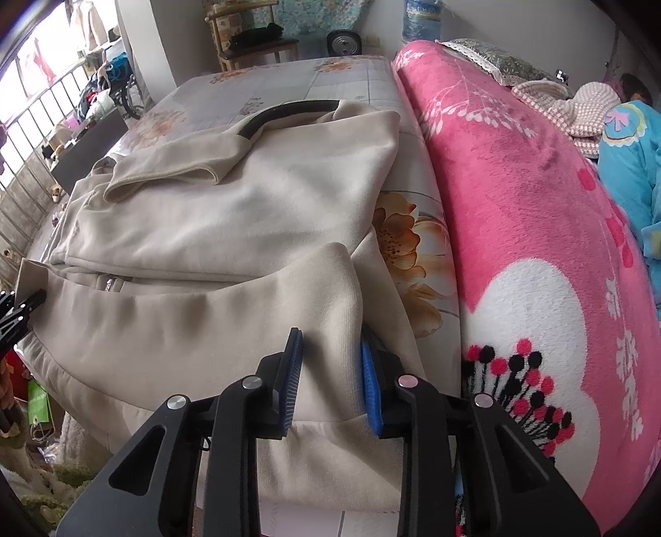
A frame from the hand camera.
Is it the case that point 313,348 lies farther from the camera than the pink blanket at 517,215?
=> No
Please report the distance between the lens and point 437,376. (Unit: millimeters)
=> Approximately 123 mm
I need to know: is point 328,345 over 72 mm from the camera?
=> Yes
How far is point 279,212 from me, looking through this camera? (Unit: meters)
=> Approximately 0.171 m
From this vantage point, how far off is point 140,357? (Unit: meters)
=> Approximately 0.139 m
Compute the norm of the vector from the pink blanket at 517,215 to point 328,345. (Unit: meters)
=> Approximately 0.170 m
